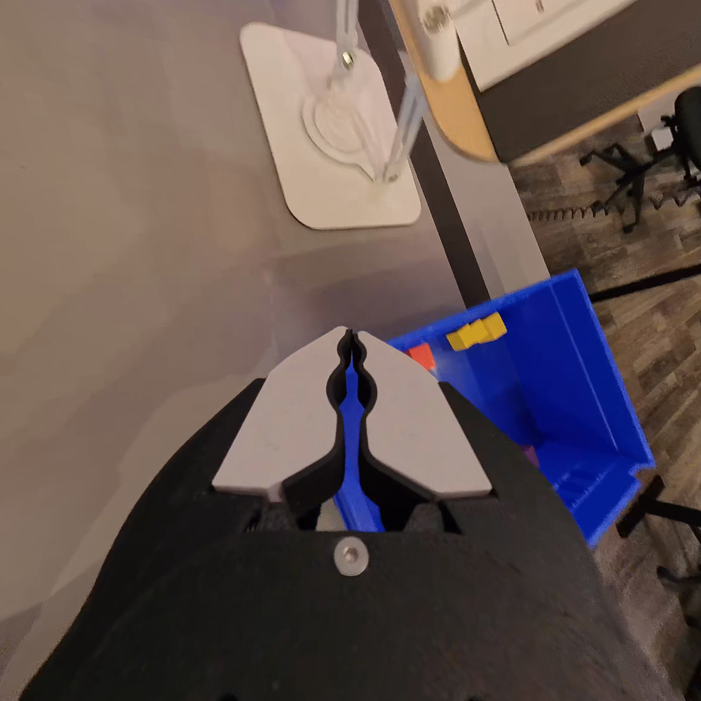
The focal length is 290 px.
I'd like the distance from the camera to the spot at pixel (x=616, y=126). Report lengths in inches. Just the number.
97.8
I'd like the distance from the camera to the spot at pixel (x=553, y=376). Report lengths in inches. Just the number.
13.6
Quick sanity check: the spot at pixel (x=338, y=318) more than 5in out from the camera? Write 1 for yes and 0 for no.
1
